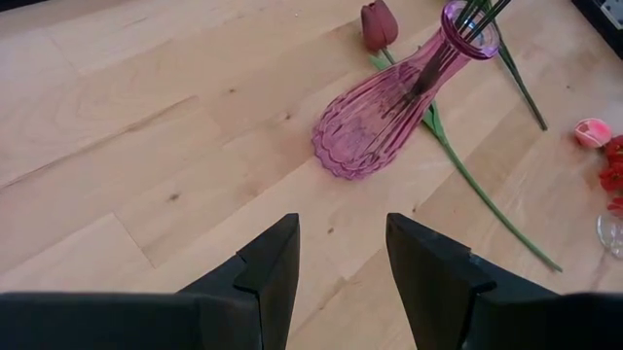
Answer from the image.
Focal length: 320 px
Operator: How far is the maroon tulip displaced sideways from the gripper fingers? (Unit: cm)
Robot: 5.6cm to the right.
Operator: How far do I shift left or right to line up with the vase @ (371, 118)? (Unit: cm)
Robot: 2.9cm to the right.
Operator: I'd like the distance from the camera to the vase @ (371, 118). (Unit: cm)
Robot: 22.2cm.
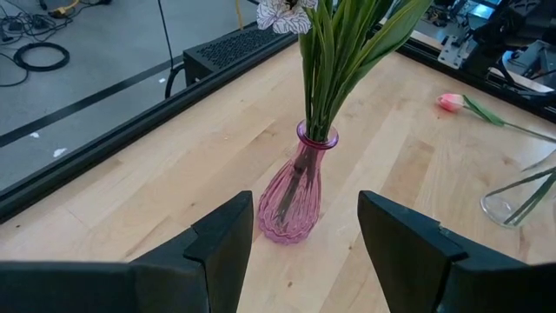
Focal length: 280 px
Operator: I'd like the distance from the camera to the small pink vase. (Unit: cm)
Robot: 28.3cm.
